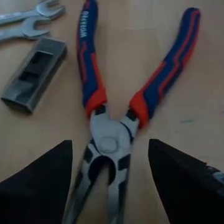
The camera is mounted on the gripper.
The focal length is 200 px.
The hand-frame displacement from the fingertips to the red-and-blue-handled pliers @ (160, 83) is 36 millimeters to the right, 29 millimeters up and 35 millimeters forward.
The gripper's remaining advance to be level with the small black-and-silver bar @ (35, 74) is 55 millimeters.
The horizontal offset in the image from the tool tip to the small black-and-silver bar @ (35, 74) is 52 millimeters to the left.
